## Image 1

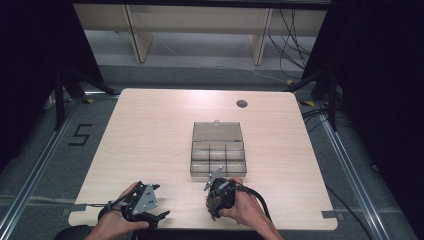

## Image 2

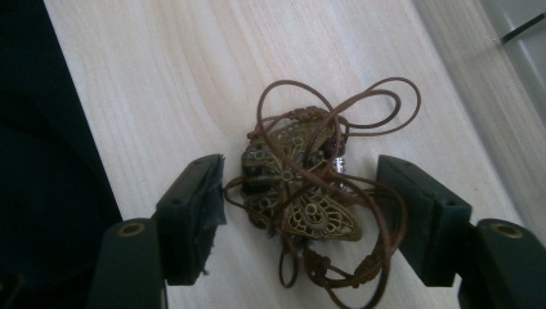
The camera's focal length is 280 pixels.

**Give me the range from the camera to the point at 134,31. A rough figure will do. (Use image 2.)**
Approx. 5 in.

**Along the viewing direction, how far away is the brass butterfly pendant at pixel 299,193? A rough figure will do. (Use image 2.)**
Approx. 4 in.

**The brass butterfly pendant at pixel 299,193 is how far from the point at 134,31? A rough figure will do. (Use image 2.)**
Approx. 4 in.

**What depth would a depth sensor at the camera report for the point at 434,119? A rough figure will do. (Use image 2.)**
Approx. 4 in.

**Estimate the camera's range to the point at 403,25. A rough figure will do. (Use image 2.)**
Approx. 4 in.

